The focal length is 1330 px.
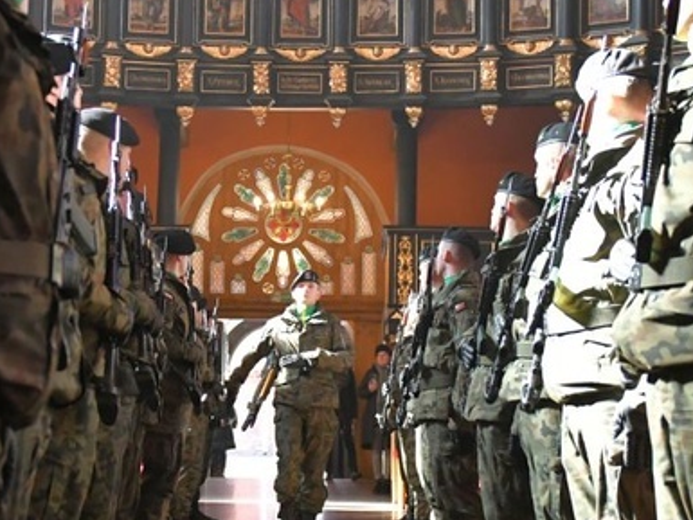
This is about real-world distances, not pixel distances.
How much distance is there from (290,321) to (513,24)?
6.31m

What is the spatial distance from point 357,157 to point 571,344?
1398cm

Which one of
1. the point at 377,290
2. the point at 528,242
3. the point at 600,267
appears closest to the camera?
the point at 600,267

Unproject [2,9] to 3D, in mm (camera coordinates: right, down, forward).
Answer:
(-571, -416, 2187)

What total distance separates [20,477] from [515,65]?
12.9 meters

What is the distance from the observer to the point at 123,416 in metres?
4.85

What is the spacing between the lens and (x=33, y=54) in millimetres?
2268

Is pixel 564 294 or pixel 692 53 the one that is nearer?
pixel 692 53

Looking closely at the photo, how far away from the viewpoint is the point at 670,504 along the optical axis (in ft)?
9.62

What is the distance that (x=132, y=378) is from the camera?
501cm

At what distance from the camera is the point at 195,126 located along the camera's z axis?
17.5 meters

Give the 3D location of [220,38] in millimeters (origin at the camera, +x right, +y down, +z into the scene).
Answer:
(-1443, -2534, 15144)

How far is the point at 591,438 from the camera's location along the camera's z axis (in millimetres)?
3745

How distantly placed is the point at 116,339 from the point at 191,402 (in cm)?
355

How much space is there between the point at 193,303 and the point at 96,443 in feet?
16.3

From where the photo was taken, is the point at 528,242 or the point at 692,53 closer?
the point at 692,53

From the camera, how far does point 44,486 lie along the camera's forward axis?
375 centimetres

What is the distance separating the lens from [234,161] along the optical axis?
58.4ft

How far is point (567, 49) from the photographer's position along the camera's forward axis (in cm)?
1436

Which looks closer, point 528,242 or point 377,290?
point 528,242

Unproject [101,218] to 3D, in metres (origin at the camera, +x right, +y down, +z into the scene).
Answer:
(-0.79, -0.13, 4.28)

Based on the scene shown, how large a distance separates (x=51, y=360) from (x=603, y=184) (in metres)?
2.21

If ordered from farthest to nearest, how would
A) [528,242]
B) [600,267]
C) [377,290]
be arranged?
1. [377,290]
2. [528,242]
3. [600,267]
